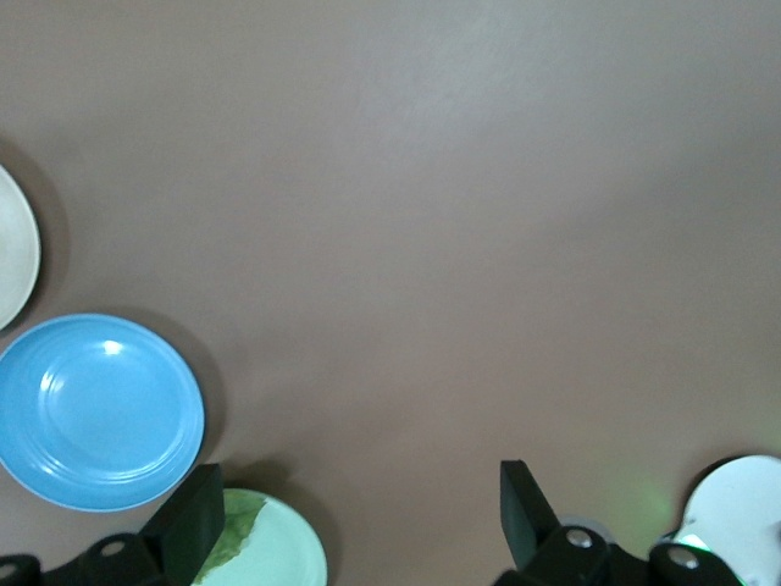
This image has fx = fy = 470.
How far is the green plate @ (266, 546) from the fingertips, broken down into sideways, up-down and forward-back, in centimetres? Use a full sentence.
=> The gripper-frame move from the fingertips to the green plate is 11.9 centimeters to the left, 23.9 centimeters down and 30.1 centimeters forward.
